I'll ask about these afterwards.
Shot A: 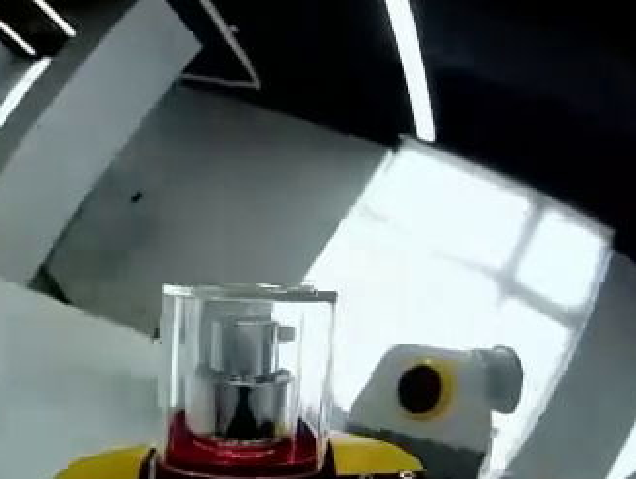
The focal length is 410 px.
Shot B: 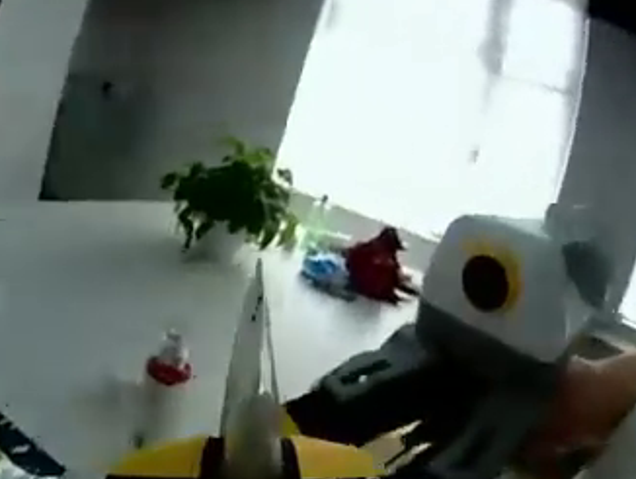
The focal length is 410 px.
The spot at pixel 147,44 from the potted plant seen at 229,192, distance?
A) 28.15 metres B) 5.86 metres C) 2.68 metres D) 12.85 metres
C
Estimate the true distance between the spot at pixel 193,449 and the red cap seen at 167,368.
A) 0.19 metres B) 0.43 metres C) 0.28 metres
C
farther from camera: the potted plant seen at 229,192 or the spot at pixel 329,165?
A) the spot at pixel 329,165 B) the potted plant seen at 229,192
A
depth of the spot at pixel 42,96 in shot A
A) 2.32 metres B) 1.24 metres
A
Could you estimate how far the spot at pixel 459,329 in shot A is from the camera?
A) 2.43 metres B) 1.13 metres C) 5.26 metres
A
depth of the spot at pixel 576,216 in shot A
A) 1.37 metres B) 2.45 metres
B
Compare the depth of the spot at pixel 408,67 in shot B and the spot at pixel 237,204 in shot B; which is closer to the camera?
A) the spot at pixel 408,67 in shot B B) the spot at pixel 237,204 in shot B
B
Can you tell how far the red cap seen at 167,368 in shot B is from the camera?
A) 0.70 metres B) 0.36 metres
B
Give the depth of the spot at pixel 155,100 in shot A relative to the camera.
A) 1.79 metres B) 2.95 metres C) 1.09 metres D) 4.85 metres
B
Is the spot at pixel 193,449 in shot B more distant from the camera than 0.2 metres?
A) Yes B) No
B
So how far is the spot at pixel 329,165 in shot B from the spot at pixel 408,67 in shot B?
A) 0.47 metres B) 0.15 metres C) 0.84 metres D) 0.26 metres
C
